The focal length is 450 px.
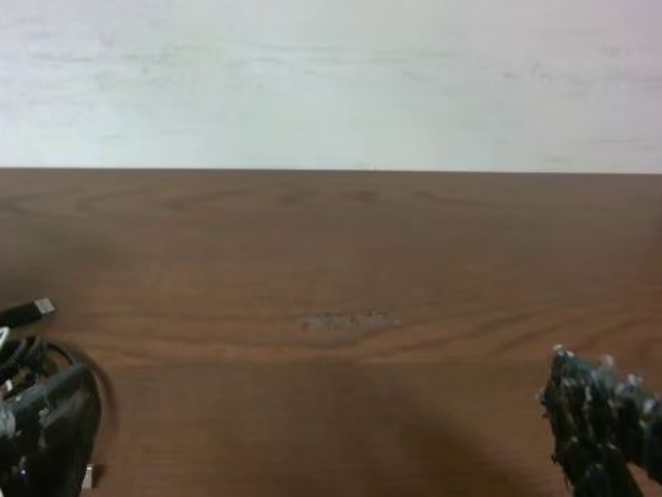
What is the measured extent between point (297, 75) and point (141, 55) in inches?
7.27

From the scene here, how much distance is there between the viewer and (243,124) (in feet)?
1.859

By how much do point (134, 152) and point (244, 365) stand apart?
0.388m

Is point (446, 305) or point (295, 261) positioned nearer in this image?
point (446, 305)

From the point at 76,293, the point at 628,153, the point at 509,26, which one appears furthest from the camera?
the point at 628,153

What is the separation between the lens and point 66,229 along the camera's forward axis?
45.0 cm

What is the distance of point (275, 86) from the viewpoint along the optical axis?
54.3 cm

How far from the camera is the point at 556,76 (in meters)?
0.562

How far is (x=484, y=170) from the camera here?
62.5cm

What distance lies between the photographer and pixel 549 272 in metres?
0.431

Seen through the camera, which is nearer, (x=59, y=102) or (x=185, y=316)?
(x=185, y=316)

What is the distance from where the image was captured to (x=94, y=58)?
0.511 m

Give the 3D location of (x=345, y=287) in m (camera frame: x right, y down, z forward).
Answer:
(0.012, 0.035, 0.395)

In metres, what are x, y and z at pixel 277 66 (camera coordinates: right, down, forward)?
(-0.064, -0.217, 0.532)

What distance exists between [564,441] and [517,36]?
0.557 metres

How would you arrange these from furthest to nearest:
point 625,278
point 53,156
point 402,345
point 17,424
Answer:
point 53,156 → point 625,278 → point 402,345 → point 17,424

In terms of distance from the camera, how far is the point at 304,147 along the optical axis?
0.588 meters

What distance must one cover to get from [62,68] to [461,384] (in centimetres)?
55.0

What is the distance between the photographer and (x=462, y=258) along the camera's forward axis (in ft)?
1.457

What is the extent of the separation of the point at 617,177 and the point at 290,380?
1.872 feet

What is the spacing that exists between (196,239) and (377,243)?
0.601 feet

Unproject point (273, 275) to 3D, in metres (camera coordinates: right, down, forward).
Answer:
(-0.052, 0.024, 0.406)

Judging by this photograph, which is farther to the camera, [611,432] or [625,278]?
[625,278]
